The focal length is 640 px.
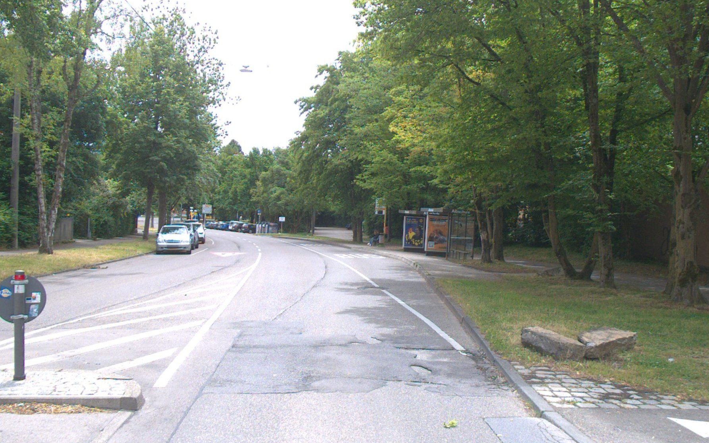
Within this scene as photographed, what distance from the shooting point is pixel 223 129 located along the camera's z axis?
48.4m

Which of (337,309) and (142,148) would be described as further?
(142,148)

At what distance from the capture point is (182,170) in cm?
3988

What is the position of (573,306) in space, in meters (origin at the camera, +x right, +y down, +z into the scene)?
(4.21, 1.56, 12.31)

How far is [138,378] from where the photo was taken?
6.30m

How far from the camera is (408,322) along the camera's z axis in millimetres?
10313

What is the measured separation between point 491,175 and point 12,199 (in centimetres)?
2021

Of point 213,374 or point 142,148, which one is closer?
point 213,374

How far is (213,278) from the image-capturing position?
18.6 m

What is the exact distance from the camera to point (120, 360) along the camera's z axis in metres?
7.18

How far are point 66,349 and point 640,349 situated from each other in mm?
6862

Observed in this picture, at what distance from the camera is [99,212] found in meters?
46.1

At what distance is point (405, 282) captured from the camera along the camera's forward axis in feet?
59.2

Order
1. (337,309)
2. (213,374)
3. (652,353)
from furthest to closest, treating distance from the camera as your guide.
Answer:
(337,309) > (652,353) > (213,374)

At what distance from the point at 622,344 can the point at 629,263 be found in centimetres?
2218

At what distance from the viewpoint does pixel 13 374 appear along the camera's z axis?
5883 millimetres

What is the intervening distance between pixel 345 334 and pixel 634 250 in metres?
27.8

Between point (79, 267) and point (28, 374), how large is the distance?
16476 millimetres

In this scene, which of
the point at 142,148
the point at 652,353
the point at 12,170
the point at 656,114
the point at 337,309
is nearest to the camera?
the point at 652,353

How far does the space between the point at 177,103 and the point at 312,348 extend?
3328 centimetres

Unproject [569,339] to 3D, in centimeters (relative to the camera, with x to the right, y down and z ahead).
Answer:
(244, 128, 727)

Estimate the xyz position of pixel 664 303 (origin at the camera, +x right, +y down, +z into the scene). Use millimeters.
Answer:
(6387, 1614, 13181)

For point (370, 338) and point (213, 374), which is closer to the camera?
point (213, 374)
